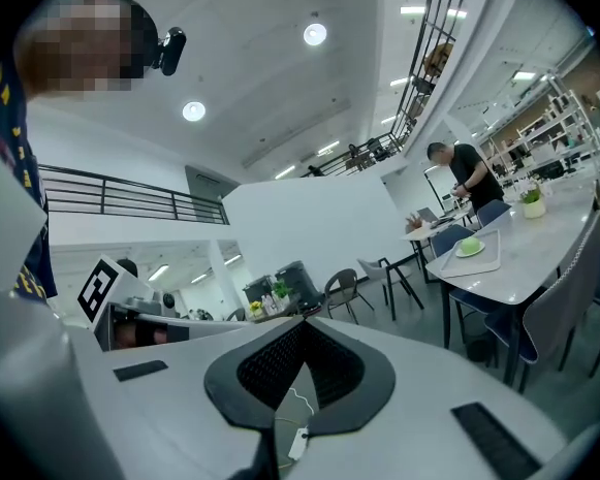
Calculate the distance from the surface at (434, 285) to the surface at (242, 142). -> The surface at (242, 142) lies at a distance from the surface at (434, 285) of about 6.98 m.
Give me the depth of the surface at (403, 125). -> From where the picture was taken, the surface at (403, 125) is about 3.84 m away.
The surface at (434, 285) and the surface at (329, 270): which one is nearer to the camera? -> The nearer to the camera, of the surface at (434, 285) and the surface at (329, 270), is the surface at (434, 285).
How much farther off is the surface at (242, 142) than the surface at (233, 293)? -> The offset in depth of the surface at (242, 142) relative to the surface at (233, 293) is 2.10 m.
